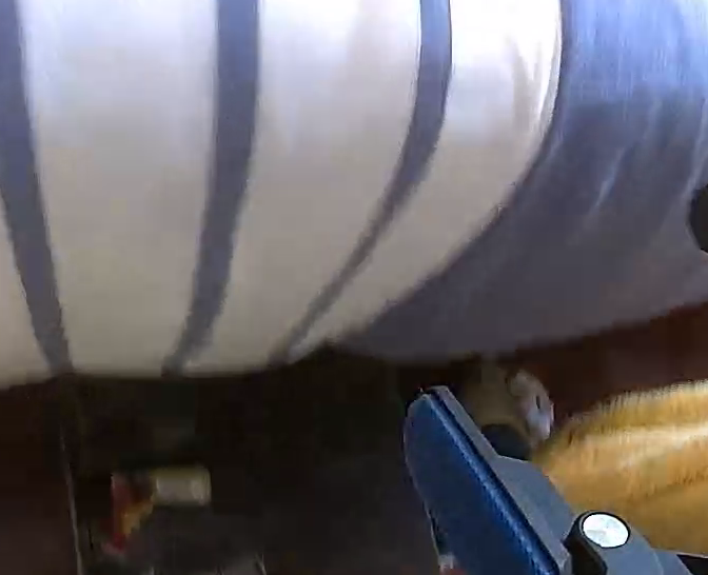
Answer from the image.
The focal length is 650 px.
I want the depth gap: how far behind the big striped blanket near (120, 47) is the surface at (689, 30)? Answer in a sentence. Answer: It's 8.2 centimeters deeper.
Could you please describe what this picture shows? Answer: A blurry close-up shows a pale, dark-striped fabric item beside a blue-grey surface, with part of a gripper in front and a yellowish, soft-looking item at the lower right.
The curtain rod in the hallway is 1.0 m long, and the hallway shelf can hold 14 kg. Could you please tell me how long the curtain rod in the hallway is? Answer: 1.0 m
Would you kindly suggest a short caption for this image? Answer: Gripper close to striped fabric
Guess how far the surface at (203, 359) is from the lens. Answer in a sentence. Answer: It's about 28.3 centimeters away.
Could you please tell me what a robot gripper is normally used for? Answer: Grasping and holding objects
